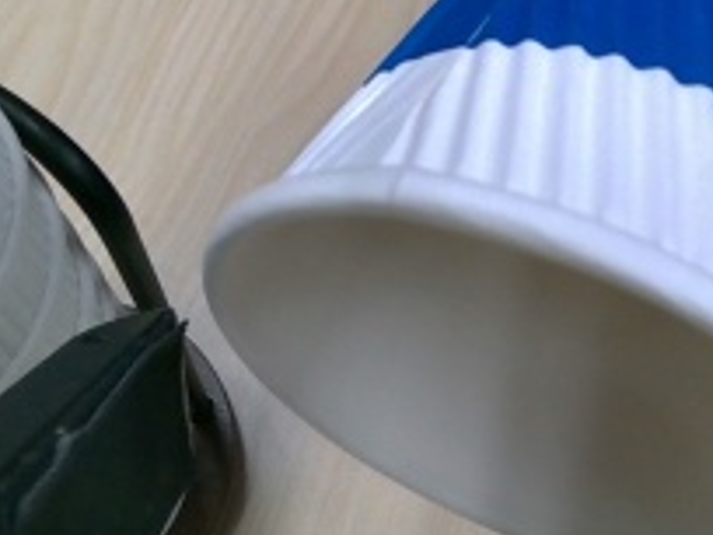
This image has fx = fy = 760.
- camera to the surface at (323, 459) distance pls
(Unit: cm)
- 23.8 cm
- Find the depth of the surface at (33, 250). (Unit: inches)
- 5.0 in
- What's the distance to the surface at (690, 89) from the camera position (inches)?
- 2.7 in
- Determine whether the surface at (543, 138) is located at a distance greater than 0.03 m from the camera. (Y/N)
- Y
